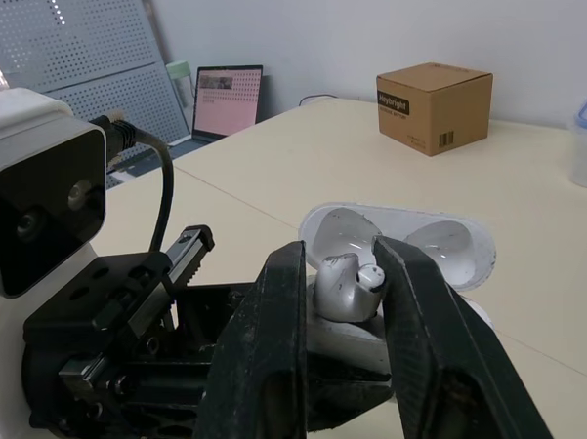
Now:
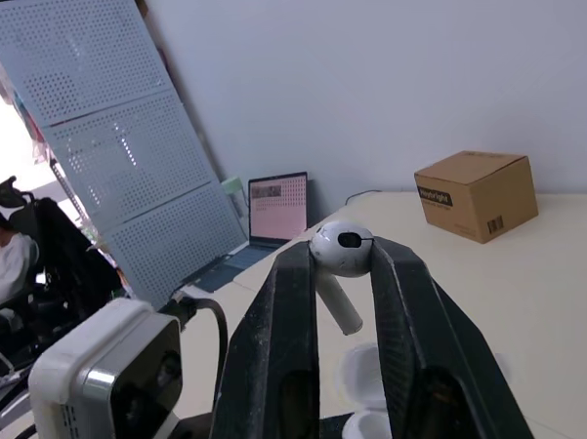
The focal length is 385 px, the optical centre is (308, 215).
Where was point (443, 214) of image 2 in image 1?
[398, 123]
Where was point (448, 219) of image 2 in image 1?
[402, 129]
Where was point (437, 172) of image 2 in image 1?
[400, 77]
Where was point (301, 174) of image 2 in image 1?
[256, 67]
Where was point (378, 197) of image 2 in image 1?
[334, 102]
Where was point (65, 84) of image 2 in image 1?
out of view
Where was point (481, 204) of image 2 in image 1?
[437, 115]
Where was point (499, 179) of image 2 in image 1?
[460, 92]
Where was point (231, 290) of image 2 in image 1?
hidden
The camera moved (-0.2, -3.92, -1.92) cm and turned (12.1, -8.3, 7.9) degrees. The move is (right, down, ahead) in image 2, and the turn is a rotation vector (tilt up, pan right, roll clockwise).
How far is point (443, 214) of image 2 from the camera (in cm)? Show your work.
In image 1: (398, 123)
Lens distortion: small
Corrected for the turn = (398, 123) rotated by (-12.1, 8.3, -7.9) degrees = (447, 188)
Disparity in y = 188 - 214 = -26 px
Pixels from centre = 188 - 215 = -27 px
Depth = (focal length * move down - pixels from centre * move ahead) / disparity = (385 * (-3.92) - (-27) * (-1.92)) / (-26) = (-1509.2 - 51.84) / (-26) = -1561.04 / (-26) = 60.0 cm
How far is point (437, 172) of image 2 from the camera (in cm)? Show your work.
In image 1: (400, 77)
Lens distortion: small
Corrected for the turn = (400, 77) rotated by (-12.1, 8.3, -7.9) degrees = (440, 145)
Disparity in y = 145 - 172 = -27 px
Pixels from centre = 145 - 215 = -70 px
Depth = (focal length * move down - pixels from centre * move ahead) / disparity = (385 * (-3.92) - (-70) * (-1.92)) / (-27) = (-1509.2 - 134.4) / (-27) = -1643.6 / (-27) = 60.9 cm
